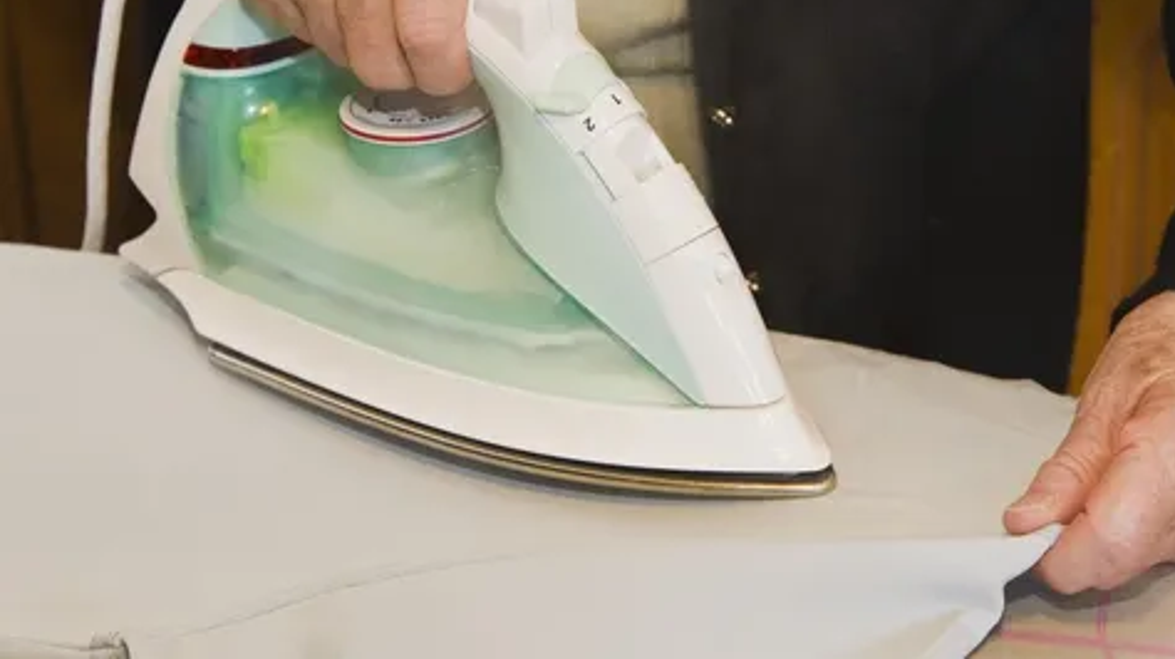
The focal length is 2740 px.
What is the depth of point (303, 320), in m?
0.912
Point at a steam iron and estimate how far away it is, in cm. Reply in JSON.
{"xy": [449, 244], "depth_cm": 91.4}
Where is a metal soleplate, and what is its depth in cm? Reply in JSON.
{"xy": [534, 459], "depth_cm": 84.2}
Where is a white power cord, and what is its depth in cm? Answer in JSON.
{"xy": [112, 28], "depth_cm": 100.9}
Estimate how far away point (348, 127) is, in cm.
94.2
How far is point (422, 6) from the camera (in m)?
0.866
